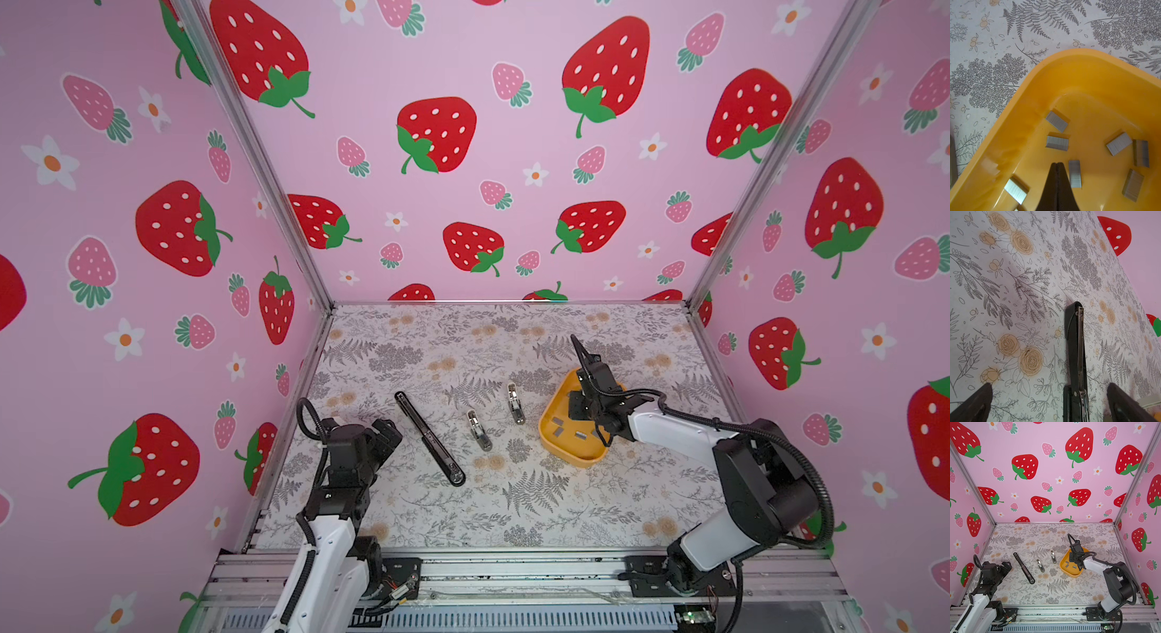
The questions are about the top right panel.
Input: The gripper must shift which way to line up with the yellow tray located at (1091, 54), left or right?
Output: right
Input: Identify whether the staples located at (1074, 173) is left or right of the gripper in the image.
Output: right
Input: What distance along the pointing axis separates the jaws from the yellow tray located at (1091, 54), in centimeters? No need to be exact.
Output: 4
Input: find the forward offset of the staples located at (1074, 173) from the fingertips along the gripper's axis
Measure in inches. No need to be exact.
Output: 1
